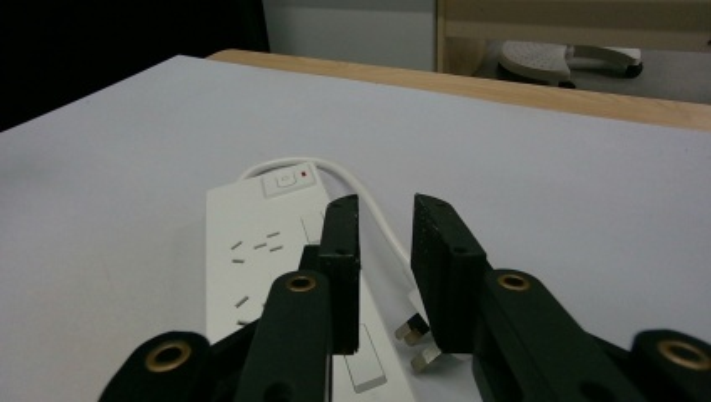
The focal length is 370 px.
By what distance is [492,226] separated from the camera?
24.3cm

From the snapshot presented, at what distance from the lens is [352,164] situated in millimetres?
316

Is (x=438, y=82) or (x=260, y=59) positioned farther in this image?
(x=260, y=59)

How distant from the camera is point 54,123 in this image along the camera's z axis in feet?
1.55

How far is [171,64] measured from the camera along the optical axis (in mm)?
603

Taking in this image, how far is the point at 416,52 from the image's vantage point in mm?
1420

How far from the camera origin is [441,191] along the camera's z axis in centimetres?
27.6

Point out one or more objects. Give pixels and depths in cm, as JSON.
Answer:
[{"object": "plug", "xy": [428, 352], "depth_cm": 17.4}]

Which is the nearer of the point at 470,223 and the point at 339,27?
the point at 470,223

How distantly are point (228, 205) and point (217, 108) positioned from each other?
233 mm

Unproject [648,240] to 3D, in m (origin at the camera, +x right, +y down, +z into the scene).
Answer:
(0.178, 0.024, 0.219)

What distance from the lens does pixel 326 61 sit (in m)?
0.57

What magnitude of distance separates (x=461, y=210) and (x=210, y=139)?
0.27m

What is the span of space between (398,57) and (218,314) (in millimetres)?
1444

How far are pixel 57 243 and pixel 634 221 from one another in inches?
16.39

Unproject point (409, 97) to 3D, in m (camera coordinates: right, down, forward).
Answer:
(0.060, -0.113, 0.399)

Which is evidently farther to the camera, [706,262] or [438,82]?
[438,82]

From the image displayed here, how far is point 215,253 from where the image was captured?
22.2cm
